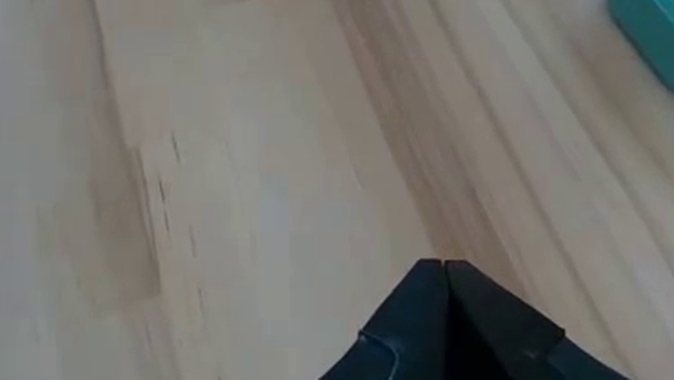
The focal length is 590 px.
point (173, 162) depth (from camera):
27 cm
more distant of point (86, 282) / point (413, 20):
point (413, 20)
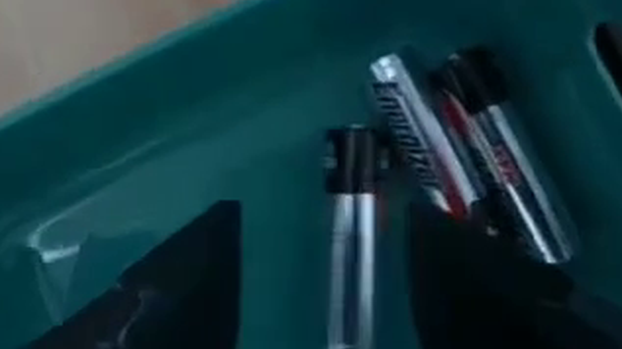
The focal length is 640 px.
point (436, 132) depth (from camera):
14 cm
